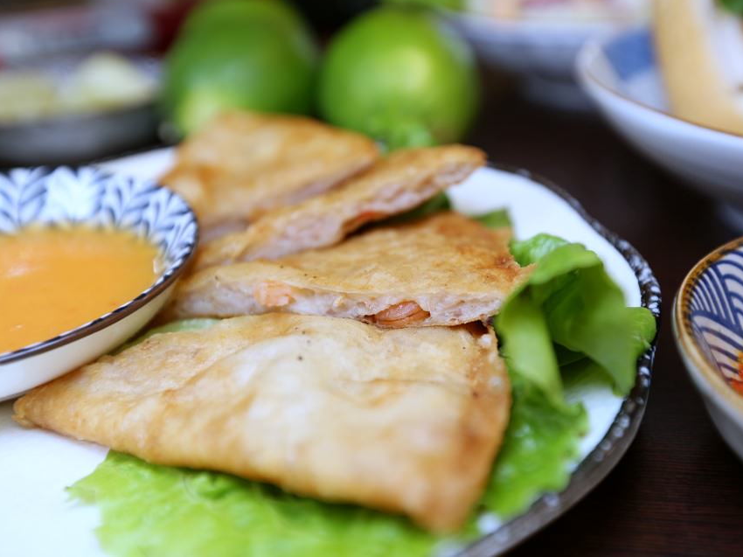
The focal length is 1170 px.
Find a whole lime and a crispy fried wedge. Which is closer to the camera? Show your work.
Whole lime: pixel (399, 79), depth: about 40.0 cm
Crispy fried wedge: pixel (301, 408), depth: about 21.5 cm
Comparison: 21.5 < 40.0
Answer: crispy fried wedge
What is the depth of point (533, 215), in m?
0.305
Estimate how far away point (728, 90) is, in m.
0.328
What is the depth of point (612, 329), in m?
0.230
